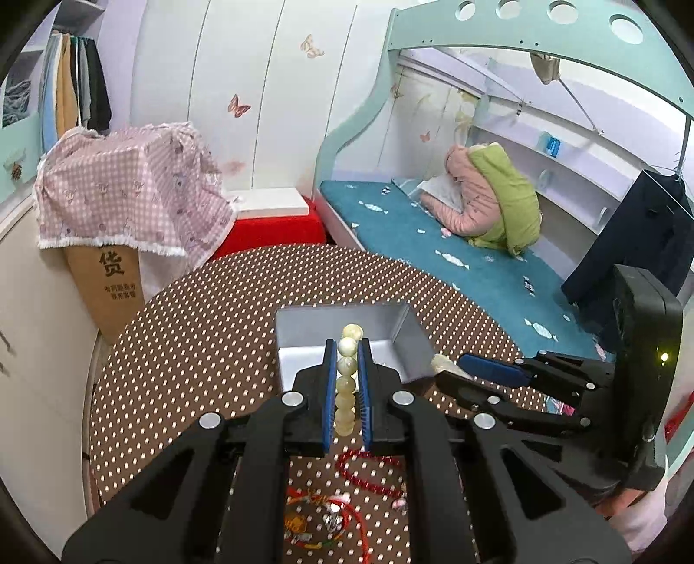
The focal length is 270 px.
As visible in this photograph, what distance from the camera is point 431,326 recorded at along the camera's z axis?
1.174 ft

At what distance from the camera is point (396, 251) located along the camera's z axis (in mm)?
1064

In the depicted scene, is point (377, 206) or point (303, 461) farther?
point (377, 206)

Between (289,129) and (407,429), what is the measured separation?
154.2 cm

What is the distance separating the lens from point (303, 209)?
4.296ft

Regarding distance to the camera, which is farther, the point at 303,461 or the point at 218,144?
the point at 218,144

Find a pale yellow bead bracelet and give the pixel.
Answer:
(347, 382)

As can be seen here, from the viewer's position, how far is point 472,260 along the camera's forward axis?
115.0cm

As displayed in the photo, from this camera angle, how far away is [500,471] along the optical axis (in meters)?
0.045

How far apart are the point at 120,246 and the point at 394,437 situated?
0.976 meters

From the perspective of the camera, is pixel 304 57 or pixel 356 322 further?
pixel 304 57

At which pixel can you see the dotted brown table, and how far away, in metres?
[195, 347], 0.258 metres

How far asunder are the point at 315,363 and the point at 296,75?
1.446m

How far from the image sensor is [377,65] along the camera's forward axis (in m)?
1.166

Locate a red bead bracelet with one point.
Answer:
[368,473]

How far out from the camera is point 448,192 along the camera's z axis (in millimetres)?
1367

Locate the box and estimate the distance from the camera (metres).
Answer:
(416, 343), 0.262 metres

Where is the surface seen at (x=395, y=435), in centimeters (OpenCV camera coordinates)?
(1.4, 4.4, 6.7)

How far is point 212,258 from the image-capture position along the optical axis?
117.3 cm

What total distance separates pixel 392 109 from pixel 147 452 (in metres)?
1.804

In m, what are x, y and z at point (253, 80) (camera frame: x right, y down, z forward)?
(-0.482, -1.034, 1.017)
